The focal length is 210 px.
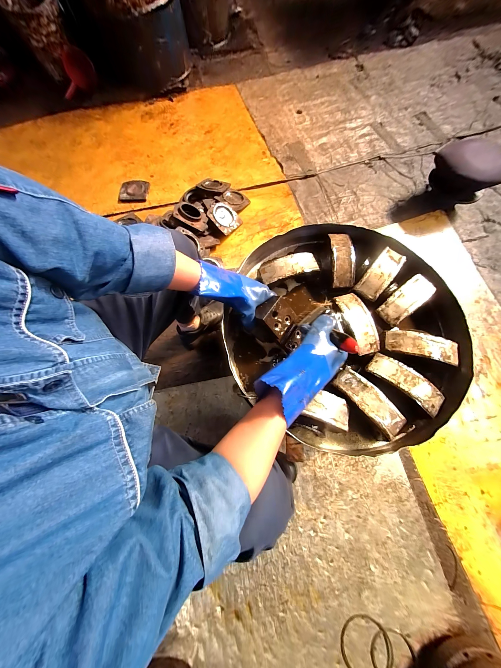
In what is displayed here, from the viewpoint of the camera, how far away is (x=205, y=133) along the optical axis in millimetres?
1469

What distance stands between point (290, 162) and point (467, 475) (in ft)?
5.716

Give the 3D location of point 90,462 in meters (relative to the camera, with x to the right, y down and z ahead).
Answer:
(-0.139, 0.112, 0.184)

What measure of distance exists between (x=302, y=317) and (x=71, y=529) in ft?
1.492

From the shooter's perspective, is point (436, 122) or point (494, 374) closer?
point (494, 374)

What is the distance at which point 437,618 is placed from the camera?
60.1cm

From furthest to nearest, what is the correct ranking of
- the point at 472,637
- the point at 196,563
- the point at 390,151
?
the point at 390,151
the point at 472,637
the point at 196,563

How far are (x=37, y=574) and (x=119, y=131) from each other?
87.86 inches

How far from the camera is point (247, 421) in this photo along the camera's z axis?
12.43 inches

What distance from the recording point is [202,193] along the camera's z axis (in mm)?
1174

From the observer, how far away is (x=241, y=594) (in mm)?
633

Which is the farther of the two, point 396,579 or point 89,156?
point 89,156

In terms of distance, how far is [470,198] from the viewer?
1.046 m

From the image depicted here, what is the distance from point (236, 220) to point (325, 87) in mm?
1671

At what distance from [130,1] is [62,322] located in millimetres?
2687

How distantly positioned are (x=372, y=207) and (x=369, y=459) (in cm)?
122.5

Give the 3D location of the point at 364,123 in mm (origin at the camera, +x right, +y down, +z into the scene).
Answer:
(774, -1432, 1449)

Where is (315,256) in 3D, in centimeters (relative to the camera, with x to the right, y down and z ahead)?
(18.3, -21.8, 60.0)

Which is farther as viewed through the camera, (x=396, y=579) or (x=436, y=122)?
(x=436, y=122)

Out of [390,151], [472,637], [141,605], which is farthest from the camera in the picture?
[390,151]

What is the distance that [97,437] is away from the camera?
0.193 metres

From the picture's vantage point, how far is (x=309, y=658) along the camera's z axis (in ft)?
1.901

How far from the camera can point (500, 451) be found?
78.3 centimetres
